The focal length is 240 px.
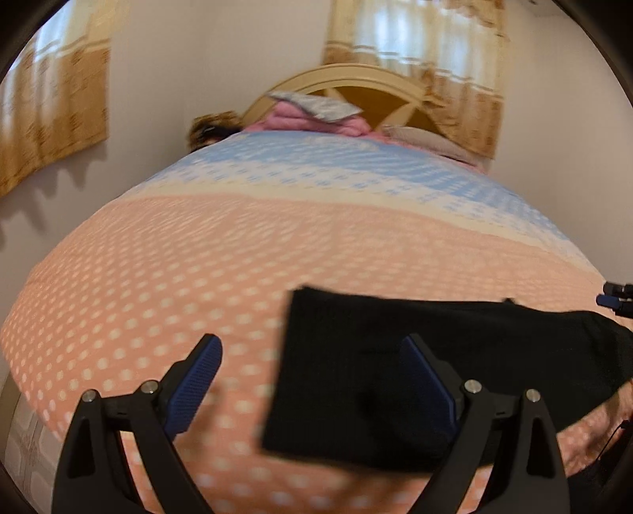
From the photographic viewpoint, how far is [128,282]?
20.1 centimetres

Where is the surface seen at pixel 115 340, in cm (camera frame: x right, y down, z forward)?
(-16.4, 5.8, 15.0)

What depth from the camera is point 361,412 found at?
0.409ft

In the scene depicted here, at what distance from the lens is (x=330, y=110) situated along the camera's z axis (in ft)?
3.567

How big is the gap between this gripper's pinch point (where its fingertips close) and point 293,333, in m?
0.040

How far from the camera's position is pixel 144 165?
3.931 ft

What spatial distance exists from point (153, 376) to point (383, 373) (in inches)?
6.46

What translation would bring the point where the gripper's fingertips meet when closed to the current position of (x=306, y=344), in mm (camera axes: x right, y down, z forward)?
(-3, 15, 31)

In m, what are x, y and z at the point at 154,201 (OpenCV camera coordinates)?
(-0.285, -0.129, 0.366)

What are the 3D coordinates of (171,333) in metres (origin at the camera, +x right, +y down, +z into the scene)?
(-0.112, 0.050, 0.169)

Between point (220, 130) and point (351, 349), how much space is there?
1.616 m

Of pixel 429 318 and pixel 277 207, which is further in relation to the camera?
pixel 277 207

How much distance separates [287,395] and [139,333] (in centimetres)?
13.3

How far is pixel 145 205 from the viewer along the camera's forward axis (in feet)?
1.159

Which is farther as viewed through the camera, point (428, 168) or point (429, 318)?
point (428, 168)

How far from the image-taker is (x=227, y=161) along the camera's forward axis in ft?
1.864

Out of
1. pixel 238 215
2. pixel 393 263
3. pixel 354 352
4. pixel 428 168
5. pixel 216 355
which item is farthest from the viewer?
pixel 428 168

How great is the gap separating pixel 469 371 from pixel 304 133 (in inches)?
47.95

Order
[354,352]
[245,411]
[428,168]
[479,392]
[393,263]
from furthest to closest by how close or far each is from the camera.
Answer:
[428,168] > [393,263] > [354,352] > [245,411] > [479,392]

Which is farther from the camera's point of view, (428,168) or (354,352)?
(428,168)

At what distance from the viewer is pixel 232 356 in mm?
166

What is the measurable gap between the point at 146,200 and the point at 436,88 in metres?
1.998

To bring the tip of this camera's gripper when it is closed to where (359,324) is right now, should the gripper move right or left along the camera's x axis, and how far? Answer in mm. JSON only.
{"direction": "right", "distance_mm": 36}

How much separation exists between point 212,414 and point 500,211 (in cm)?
80.8

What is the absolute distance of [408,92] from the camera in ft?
4.284

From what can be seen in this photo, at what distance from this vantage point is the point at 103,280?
0.197 meters

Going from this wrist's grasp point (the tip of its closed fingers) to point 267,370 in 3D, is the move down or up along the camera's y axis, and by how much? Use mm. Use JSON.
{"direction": "down", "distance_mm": 35}
